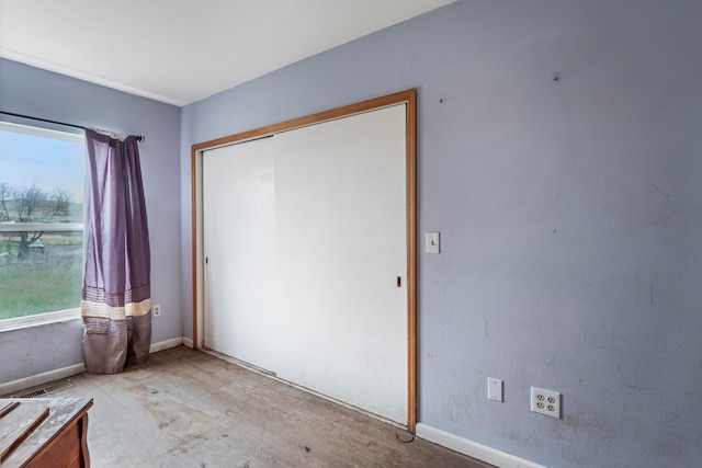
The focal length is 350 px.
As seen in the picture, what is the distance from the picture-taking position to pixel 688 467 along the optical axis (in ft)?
4.52

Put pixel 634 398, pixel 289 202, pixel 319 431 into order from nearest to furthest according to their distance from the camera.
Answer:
pixel 634 398
pixel 319 431
pixel 289 202

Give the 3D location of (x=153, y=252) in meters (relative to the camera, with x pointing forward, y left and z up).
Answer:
(3.34, 1.90, -0.18)

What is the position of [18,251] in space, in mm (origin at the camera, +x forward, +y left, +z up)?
(2643, 2524, -133)

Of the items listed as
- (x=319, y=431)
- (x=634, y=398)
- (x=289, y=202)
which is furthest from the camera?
(x=289, y=202)

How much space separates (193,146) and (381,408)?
9.38 feet

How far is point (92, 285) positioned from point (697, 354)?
3.82 meters

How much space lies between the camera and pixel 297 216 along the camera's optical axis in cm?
262

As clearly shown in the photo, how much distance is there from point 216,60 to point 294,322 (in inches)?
80.6

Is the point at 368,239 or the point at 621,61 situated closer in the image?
the point at 621,61

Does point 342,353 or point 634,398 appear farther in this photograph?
point 342,353

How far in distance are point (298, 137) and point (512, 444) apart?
2297 millimetres

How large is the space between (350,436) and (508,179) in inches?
66.2

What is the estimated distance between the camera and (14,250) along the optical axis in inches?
103

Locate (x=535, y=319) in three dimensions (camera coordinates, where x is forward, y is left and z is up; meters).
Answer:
(1.69, -0.89, -0.41)

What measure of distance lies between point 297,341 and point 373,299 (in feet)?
2.65

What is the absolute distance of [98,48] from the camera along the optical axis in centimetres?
238

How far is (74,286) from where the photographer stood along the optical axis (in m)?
2.94

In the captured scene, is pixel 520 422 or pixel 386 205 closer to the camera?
pixel 520 422

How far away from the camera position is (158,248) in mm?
3379

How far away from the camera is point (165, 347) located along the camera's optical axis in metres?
3.45

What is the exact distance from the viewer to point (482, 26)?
180 centimetres

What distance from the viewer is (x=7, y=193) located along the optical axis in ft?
8.43
